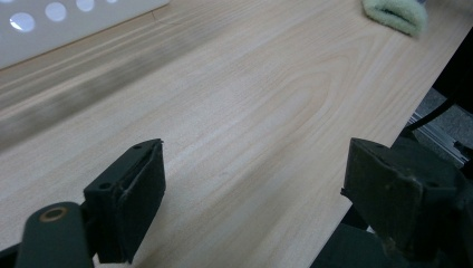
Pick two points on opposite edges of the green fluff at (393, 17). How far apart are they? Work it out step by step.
True size ≈ 4.6 cm
Edge pixels: (372, 17), (426, 17)
Size in the image = 426 − 372 = 54 px
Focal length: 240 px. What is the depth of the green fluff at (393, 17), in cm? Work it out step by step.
Distance = focal length × true size / size in the image = 240 × 4.6 / 54 = 20.4 cm
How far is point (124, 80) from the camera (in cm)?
13.4
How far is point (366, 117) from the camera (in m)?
0.163
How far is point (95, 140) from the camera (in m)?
0.115
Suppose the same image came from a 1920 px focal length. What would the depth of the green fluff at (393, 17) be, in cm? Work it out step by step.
Distance = focal length × true size / size in the image = 1920 × 4.6 / 54 = 163.6 cm
